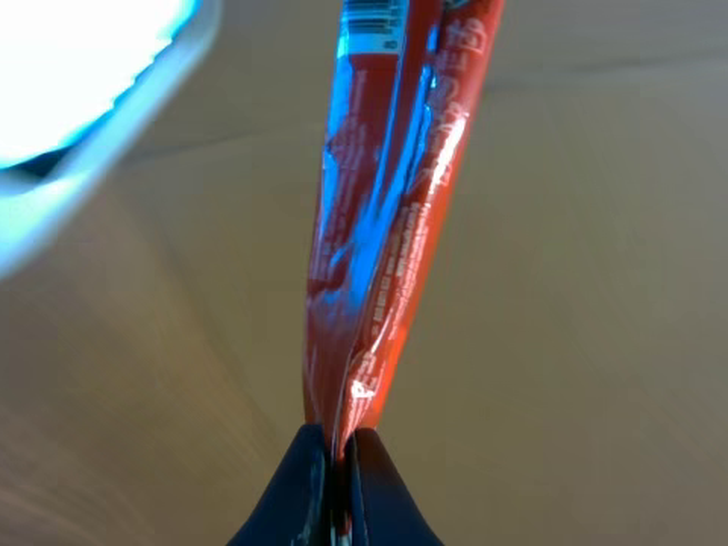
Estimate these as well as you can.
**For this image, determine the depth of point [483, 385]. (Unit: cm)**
Approx. 38.6 centimetres

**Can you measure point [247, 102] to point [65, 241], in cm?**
Approx. 10.6 centimetres

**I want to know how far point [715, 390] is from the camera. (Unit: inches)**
Approx. 15.0 inches

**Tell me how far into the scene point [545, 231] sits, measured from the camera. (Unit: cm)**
Approx. 28.4 centimetres

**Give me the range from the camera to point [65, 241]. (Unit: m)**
Approx. 0.186 metres

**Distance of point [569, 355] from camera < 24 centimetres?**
No

